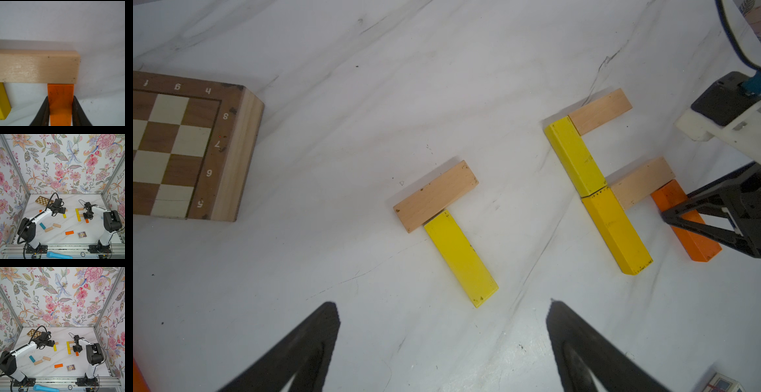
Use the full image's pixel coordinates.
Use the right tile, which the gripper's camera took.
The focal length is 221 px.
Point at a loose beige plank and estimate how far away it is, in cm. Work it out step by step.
Position in the image: (436, 196)
Edge pixels: (400, 220), (471, 172)
Size in the image = sqrt((471 - 400)**2 + (220 - 172)**2) = 86 px
Actual size ~ 8.8 cm
Depth = focal length * actual size / size in the image = 221 * 8.8 / 86 = 22.6 cm
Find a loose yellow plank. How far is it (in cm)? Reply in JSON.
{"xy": [461, 258], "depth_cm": 21.7}
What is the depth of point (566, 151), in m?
0.255
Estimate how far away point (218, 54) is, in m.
0.243
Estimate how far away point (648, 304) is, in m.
0.246
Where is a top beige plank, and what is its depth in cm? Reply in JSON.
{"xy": [600, 110], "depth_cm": 27.3}
